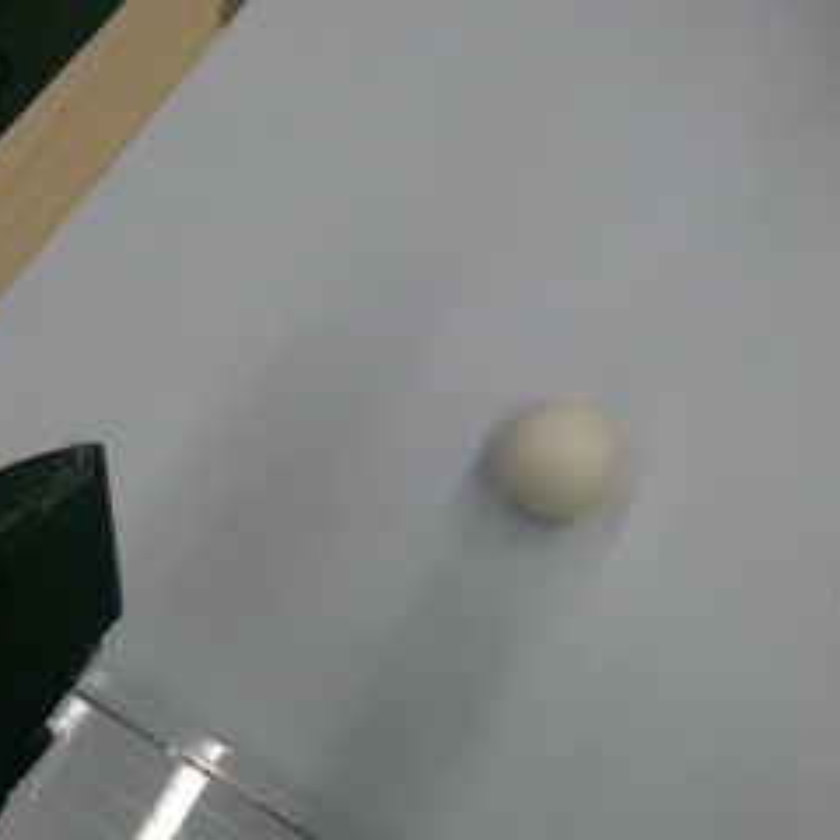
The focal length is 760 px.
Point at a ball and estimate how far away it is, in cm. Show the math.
Pixel: (554, 460)
Opposite edges: (498, 462), (617, 462)
Apparent size = 617 - 498 = 119 px
Real size ≈ 3.8 cm
Distance = focal length * real size / apparent size = 760 * 3.8 / 119 = 24.3 cm
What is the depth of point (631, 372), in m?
0.28
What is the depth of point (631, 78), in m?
0.35
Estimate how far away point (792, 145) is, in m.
0.32
